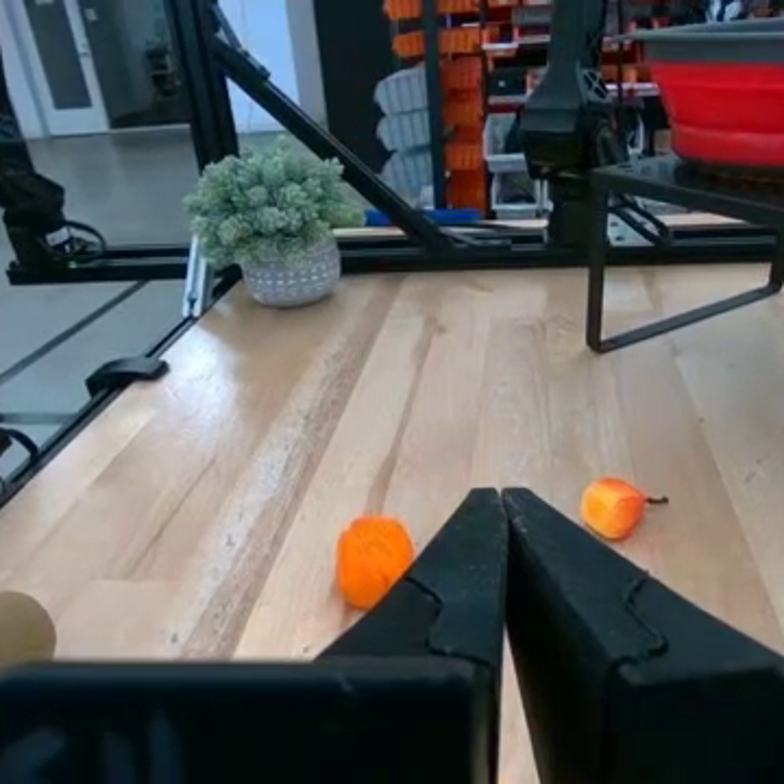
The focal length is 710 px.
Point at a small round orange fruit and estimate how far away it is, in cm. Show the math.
Location: (373, 547)
Opposite edges: (338, 589), (402, 525)
Size in the image = √((402 − 338)² + (589 − 525)²) = 91 px
True size ≈ 4.1 cm
Depth = focal length × true size / size in the image = 710 × 4.1 / 91 = 32.0 cm
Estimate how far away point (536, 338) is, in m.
0.57
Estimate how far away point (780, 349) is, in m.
0.52
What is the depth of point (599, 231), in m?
0.50
